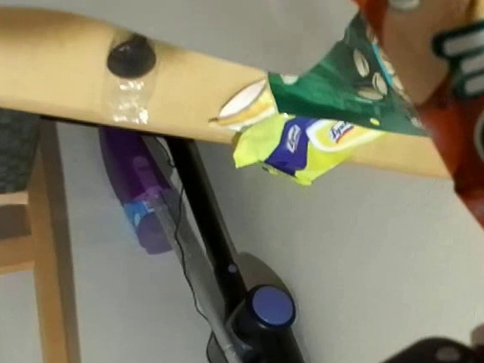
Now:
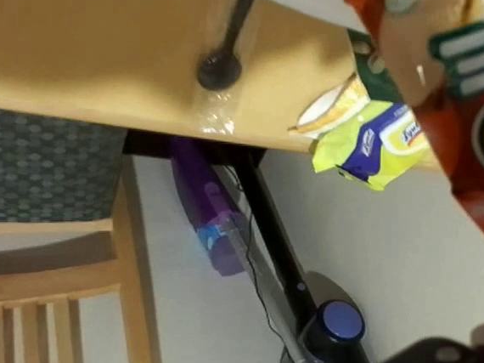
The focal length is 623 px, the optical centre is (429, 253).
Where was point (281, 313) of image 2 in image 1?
[209, 296]
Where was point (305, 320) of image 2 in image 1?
[234, 304]
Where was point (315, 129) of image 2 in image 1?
[237, 122]
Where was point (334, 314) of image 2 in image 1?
[263, 300]
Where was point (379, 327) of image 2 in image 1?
[313, 315]
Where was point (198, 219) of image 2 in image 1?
[125, 194]
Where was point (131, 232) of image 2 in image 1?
[48, 205]
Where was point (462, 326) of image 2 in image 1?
[391, 318]
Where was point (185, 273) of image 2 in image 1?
[109, 250]
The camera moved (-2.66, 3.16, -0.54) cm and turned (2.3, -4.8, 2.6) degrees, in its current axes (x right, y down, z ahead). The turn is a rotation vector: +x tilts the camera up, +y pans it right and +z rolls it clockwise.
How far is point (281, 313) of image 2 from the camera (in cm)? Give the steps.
Same point in image 1: (209, 296)
Lens distortion: small
Corrected for the turn = (209, 296) rotated by (-2.3, 4.8, -2.6) degrees = (268, 328)
Shift in y = 328 − 313 = 15 px
Pixels from centre = 328 − 253 = 75 px
Depth = (focal length × move down − pixels from centre × move ahead) ÷ shift = (623 × 3.16 − 75 × (-0.54)) ÷ 15 = (1968.68 − (-40.5)) ÷ 15 = 2009.18 ÷ 15 = 133.9 cm
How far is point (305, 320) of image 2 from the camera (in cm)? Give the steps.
Same point in image 1: (234, 304)
Lens distortion: small
Corrected for the turn = (234, 304) rotated by (-2.3, 4.8, -2.6) degrees = (292, 335)
Shift in y = 335 − 320 = 15 px
Pixels from centre = 335 − 253 = 82 px
Depth = (focal length × move down − pixels from centre × move ahead) ÷ shift = (623 × 3.16 − 82 × (-0.54)) ÷ 15 = (1968.68 − (-44.28)) ÷ 15 = 2012.96 ÷ 15 = 134.2 cm
